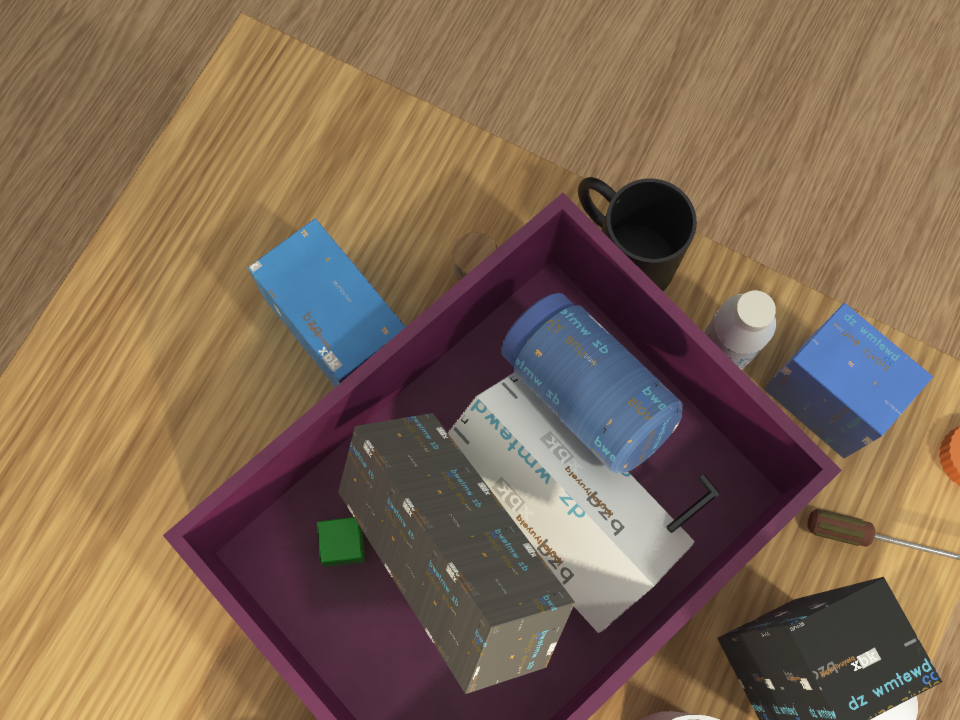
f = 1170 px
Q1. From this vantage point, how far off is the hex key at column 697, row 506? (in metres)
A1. 0.900

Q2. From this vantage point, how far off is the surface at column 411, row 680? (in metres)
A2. 0.932

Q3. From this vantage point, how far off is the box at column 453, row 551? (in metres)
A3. 0.780

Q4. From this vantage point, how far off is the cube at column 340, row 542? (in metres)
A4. 0.928

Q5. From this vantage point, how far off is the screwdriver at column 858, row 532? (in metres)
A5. 0.949

